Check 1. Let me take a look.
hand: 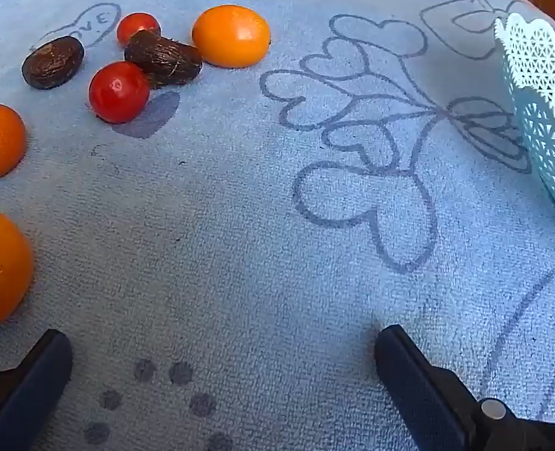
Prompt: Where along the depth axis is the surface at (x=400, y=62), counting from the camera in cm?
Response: Roughly 21.1 cm.

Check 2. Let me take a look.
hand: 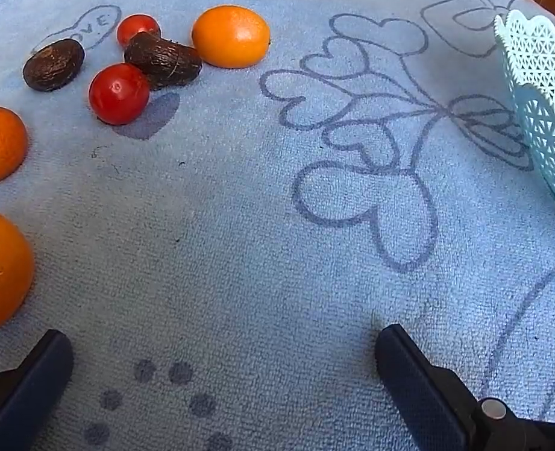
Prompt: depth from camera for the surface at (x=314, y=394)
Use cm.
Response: Maybe 10.0 cm.

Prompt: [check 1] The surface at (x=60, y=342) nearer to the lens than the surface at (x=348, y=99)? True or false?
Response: True

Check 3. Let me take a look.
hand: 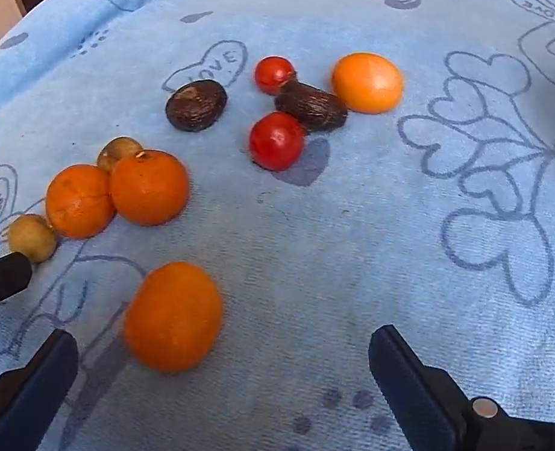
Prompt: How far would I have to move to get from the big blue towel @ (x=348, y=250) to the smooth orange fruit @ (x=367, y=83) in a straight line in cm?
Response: The distance is about 10.0 cm.

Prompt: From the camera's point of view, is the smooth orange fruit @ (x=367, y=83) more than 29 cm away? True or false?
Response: False

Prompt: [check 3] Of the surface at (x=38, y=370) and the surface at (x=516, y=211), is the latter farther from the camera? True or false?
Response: True

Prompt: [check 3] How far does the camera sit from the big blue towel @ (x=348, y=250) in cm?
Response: Maybe 15.7 cm.

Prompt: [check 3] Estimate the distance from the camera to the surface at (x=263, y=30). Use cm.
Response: The depth is 28.8 cm.

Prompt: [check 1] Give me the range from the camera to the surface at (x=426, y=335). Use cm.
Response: 11.4 cm, roughly.

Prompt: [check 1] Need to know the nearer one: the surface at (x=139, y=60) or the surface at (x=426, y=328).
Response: The surface at (x=426, y=328) is closer to the camera.

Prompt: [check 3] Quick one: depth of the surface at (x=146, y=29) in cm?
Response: Around 33.2 cm.

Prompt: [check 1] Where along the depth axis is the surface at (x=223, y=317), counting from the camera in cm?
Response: That's 11.2 cm.

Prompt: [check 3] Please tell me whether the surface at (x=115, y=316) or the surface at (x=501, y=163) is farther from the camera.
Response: The surface at (x=501, y=163) is farther.

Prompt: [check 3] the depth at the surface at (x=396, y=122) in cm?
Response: Close to 20.5 cm.

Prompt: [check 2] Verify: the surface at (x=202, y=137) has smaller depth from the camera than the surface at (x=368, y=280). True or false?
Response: False

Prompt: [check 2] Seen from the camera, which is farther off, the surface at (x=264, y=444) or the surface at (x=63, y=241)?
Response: The surface at (x=63, y=241), by depth.

